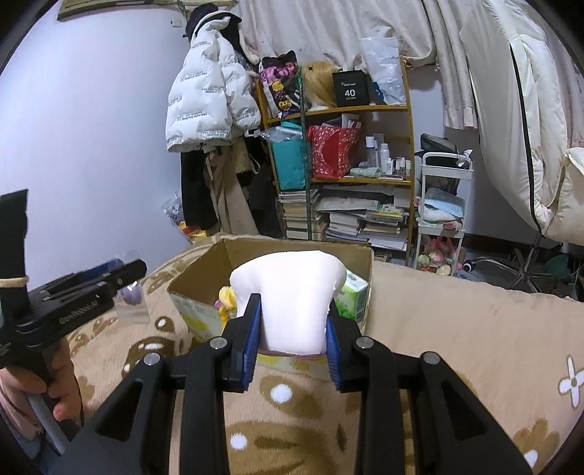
Q: What distance separates the cardboard box @ <204, 270> from the camera (centimetres)? Use a full sentence.
A: The distance from the camera to the cardboard box @ <204, 270> is 33.4 cm.
Q: What distance is the spot at pixel <272, 373> from the camera at (centimetres)? Use a full sentence.
A: The spot at pixel <272, 373> appears at a camera distance of 26.6 cm.
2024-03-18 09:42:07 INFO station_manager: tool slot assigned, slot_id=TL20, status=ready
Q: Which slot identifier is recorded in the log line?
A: The recorded slot identifier is TL20.
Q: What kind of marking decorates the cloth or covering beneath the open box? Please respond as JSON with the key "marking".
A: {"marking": "flowers"}
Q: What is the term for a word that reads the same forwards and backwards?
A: A palindrome
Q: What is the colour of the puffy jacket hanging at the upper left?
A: The puffy jacket is white.
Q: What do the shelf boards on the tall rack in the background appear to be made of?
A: The shelf boards appear to be made of wood.
